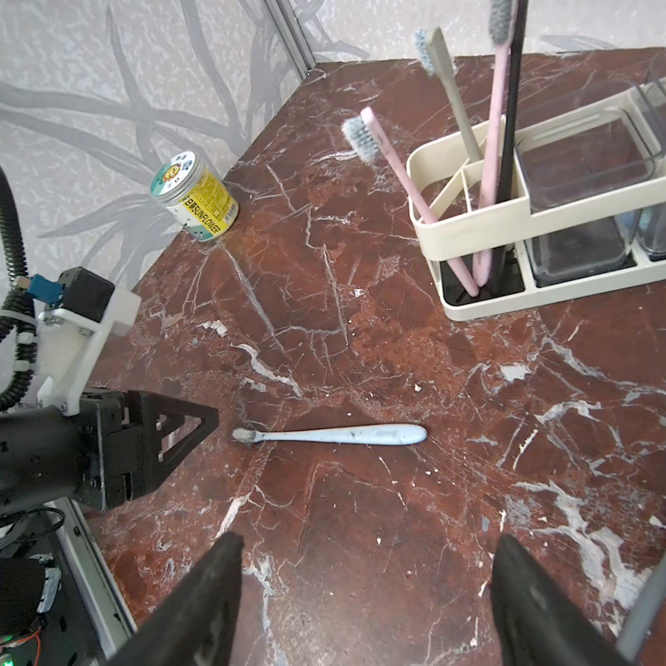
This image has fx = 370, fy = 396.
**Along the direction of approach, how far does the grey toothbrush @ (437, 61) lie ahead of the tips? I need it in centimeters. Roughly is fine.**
roughly 18cm

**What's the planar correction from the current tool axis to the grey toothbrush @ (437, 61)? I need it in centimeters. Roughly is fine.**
4cm right / 12cm up

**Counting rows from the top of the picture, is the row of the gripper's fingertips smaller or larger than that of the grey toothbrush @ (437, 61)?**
larger

